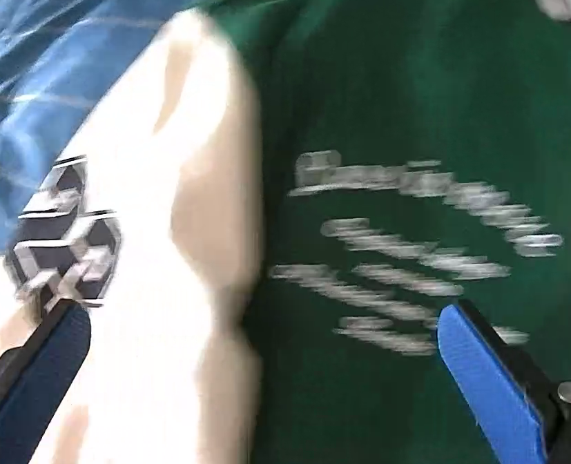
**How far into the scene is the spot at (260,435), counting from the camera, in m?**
Depth: 0.200 m.

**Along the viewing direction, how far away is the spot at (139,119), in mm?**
It's about 226 mm away.

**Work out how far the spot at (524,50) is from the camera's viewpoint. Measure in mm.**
Roughly 185 mm from the viewpoint.

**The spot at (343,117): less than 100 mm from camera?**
no

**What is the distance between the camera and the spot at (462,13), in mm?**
Close to 190 mm.

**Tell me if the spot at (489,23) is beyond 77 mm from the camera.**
yes

